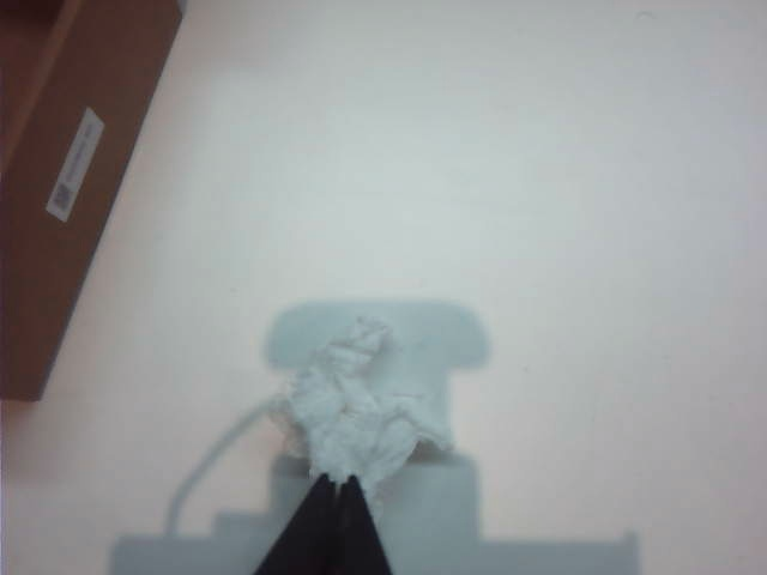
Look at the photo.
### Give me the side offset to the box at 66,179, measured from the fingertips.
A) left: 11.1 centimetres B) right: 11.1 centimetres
A

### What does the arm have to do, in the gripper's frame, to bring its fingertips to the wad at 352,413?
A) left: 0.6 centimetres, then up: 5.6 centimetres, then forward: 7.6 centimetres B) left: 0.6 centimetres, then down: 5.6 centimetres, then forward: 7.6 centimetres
B

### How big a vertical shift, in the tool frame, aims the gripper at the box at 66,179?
up: 1.1 centimetres

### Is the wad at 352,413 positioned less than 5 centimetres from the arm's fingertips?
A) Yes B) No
B

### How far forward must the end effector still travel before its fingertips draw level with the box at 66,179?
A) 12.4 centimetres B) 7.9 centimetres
A

